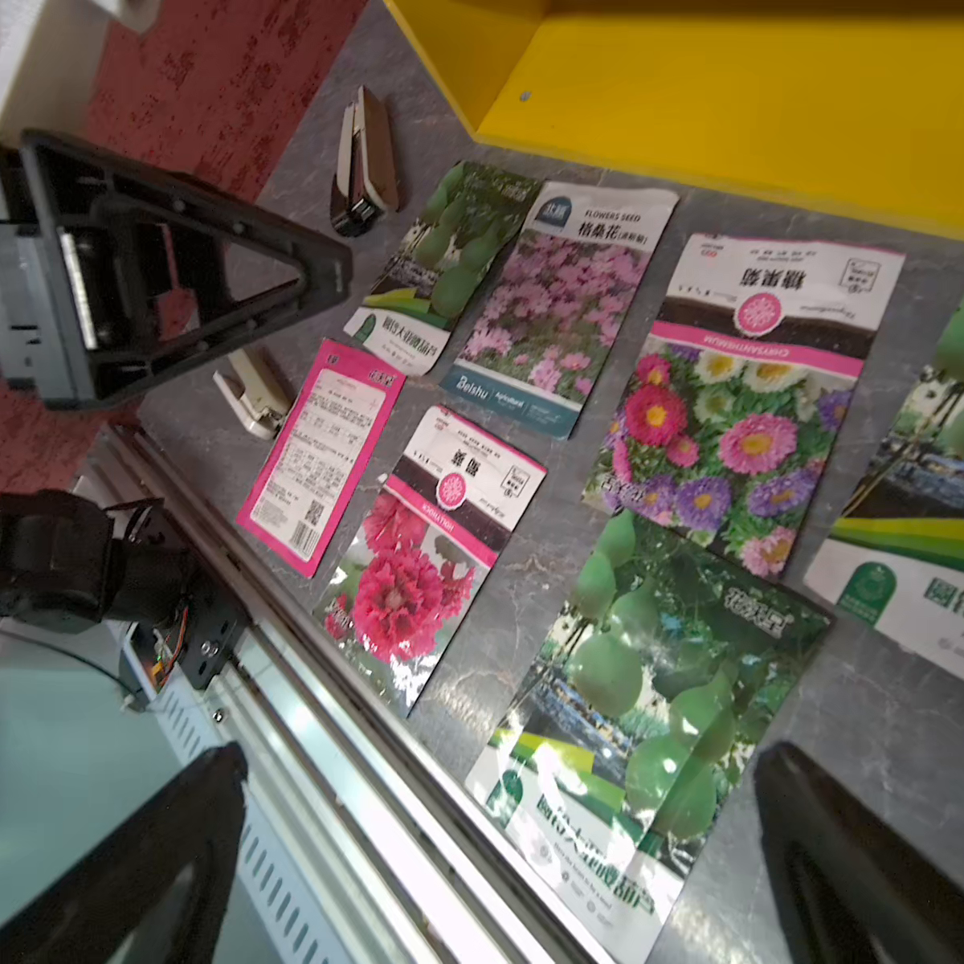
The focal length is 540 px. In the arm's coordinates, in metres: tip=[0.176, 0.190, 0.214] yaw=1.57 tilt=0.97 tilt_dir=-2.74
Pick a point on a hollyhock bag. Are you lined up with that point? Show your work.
Hollyhock bag: pixel (448, 507)
Spot straight below the gripper: (704, 741)
Offset right in the picture ~ -0.148 m
Offset up in the picture ~ 0.133 m
Picture right, in the arm's axes = (cos(yaw), sin(yaw)) = (cos(1.57), sin(1.57)) = (0.001, 1.000)
Picture up, in the arm's axes = (-sin(yaw), cos(yaw)) = (-1.000, 0.001)
Move = offset right * picture right + offset up * picture up = -0.148 * (0.001, 1.000) + 0.133 * (-1.000, 0.001) = (-0.133, -0.148) m
New position = tip + move = (0.176, 0.190) + (-0.133, -0.148) = (0.043, 0.042) m
Distance to move = sqrt((-0.133)**2 + (-0.148)**2) = 0.199 m
Lined up (within 0.02 m)? 0.199 >= 0.02, so no
